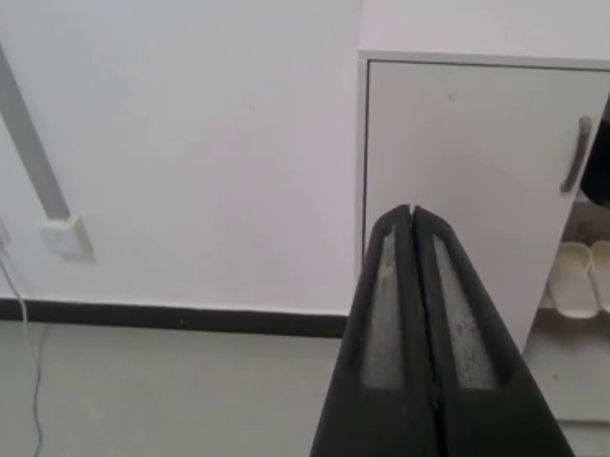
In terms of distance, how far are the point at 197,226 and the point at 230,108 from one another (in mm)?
245

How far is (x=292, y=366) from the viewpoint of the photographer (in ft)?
3.499

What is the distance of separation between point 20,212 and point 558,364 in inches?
38.84

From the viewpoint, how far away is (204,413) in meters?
1.012

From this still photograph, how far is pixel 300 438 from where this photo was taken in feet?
3.139

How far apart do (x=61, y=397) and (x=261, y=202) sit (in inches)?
21.55

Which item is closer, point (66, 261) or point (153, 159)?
point (153, 159)

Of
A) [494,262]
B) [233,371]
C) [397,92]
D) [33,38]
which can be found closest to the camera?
[397,92]

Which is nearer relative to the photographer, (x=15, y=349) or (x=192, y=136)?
(x=192, y=136)

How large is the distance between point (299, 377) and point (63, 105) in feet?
2.034

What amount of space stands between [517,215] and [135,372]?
81.7cm

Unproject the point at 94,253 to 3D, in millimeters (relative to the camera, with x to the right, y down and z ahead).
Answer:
(-387, 47, 1047)

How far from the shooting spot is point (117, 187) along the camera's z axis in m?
0.945

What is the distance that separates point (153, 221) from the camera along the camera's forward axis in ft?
3.226

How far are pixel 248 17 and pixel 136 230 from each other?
445 mm

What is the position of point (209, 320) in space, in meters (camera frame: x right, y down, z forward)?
(-0.192, 0.188, 1.119)

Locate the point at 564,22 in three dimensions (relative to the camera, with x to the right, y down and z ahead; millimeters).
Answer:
(263, -210, 524)

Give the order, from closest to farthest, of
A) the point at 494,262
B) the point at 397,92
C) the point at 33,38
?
the point at 397,92, the point at 494,262, the point at 33,38

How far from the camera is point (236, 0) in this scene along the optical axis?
729 millimetres

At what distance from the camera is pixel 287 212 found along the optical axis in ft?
3.063

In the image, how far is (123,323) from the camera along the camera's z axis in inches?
45.40

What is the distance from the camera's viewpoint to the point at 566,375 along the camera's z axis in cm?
88.0

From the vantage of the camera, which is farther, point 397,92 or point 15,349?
point 15,349
